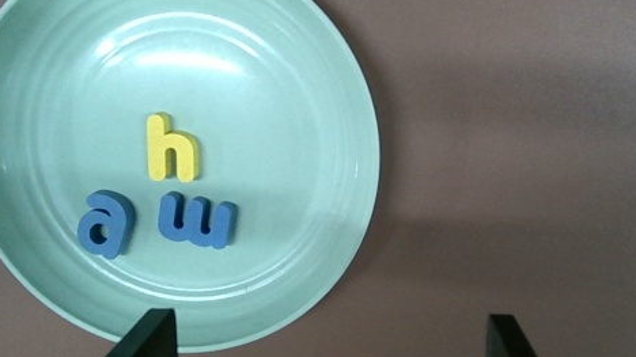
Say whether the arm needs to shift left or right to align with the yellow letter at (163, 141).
Left

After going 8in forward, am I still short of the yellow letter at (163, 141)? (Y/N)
N

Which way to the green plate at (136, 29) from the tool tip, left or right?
Left

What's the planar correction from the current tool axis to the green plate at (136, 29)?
Left 10.2cm / up 10.8cm

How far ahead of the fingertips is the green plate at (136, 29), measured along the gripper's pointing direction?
10.2cm

